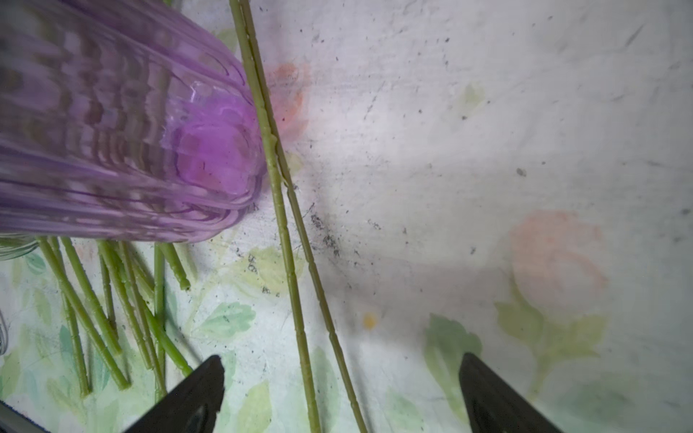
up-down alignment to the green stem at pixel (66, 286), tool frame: Down: 0.051 m.
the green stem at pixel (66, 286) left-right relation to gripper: Left.
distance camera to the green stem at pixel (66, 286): 0.213 m.
